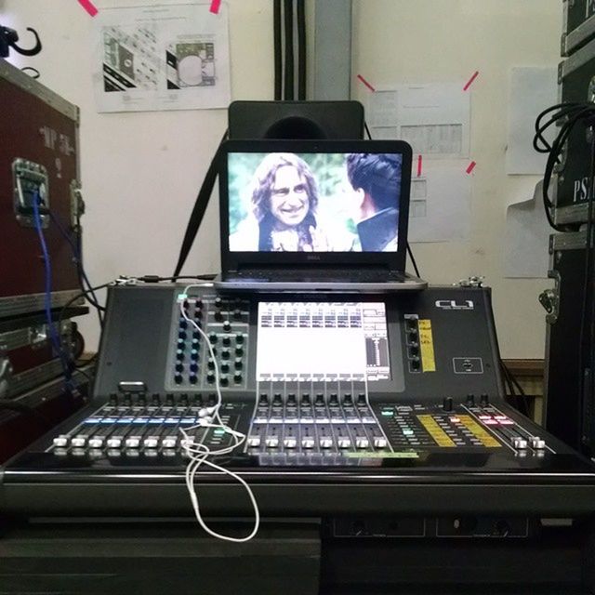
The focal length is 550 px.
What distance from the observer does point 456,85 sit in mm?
1521

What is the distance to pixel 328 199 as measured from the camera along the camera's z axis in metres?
1.02

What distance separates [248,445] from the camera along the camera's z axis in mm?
708

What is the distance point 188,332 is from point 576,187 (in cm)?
77

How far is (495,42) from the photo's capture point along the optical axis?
151 cm

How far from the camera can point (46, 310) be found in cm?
104

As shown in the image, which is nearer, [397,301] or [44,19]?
[397,301]

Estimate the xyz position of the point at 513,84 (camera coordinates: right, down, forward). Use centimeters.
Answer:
(59, -58, 151)

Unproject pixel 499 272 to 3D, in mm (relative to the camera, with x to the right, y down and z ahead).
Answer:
(572, -70, 1562)

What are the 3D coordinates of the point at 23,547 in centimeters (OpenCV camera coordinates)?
(-32, 29, 65)

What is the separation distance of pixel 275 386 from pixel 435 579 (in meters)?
0.36

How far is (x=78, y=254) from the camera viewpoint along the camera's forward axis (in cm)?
119

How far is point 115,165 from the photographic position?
158cm

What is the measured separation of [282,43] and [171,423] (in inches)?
45.0

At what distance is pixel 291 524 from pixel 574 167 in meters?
0.84

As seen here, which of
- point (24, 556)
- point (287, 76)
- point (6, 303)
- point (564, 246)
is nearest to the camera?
point (24, 556)

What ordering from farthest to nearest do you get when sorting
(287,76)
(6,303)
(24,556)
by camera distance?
(287,76) > (6,303) > (24,556)

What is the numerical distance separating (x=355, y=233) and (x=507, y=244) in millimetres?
709

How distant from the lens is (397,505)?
2.11 feet

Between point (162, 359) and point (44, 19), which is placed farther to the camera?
point (44, 19)

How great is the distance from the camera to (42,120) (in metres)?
1.03

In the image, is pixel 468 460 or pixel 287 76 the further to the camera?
pixel 287 76

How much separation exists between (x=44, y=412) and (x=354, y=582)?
62 centimetres
